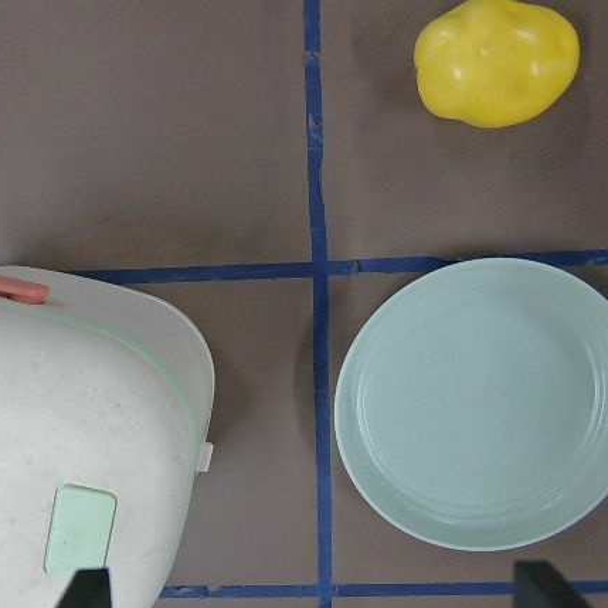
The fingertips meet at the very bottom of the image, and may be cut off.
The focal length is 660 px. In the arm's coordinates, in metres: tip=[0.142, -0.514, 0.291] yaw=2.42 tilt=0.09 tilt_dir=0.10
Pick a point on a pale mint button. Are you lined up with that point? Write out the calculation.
Pale mint button: at (84, 510)
Spot straight below the gripper: (303, 358)
Offset right in the image ≈ -0.094 m
Offset up in the image ≈ -0.029 m
Image right, in the arm's axes = (cos(yaw), sin(yaw)) = (cos(2.42), sin(2.42)) = (-0.751, 0.661)
Image up, in the arm's axes = (-sin(yaw), cos(yaw)) = (-0.661, -0.751)
Move = offset right · image right + offset up · image up = -0.094 · (-0.751, 0.661) + (-0.029) · (-0.661, -0.751) = (0.090, -0.040) m
Goal = tip + move = (0.142, -0.514) + (0.090, -0.040) = (0.232, -0.554) m
Distance to move = √(0.090² + (-0.040)²) = 0.098 m
Lined up (within 0.02 m)? 0.098 ≥ 0.02, so no
